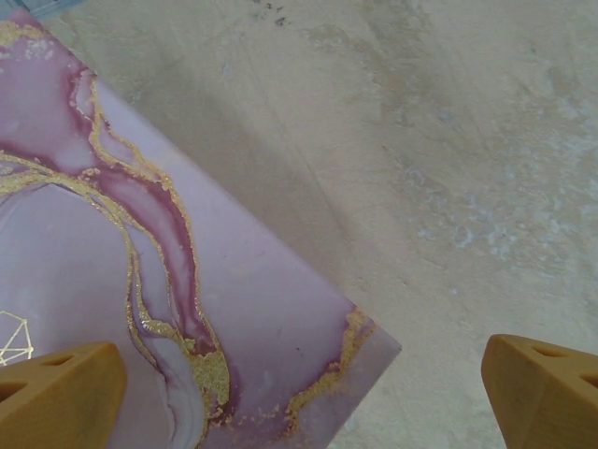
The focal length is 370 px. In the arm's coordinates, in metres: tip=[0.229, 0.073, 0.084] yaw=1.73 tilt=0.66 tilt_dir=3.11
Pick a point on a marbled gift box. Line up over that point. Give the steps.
Marbled gift box: at (127, 250)
Where the gripper would land: (300, 356)
Offset right in the picture ≈ -0.047 m
Offset up in the picture ≈ 0.029 m
Picture right, in the arm's axes = (cos(yaw), sin(yaw)) = (cos(1.73), sin(1.73)) = (-0.159, 0.987)
Picture up, in the arm's axes = (-sin(yaw), cos(yaw)) = (-0.987, -0.159)
Move = offset right × picture right + offset up × picture up = -0.047 × (-0.159, 0.987) + 0.029 × (-0.987, -0.159) = (-0.021, -0.051) m
New position = tip + move = (0.229, 0.073) + (-0.021, -0.051) = (0.208, 0.022) m
Length of the move = √((-0.021)² + (-0.051)²) = 0.055 m
Lined up already (within 0.02 m)? 0.055 ≥ 0.02, so no
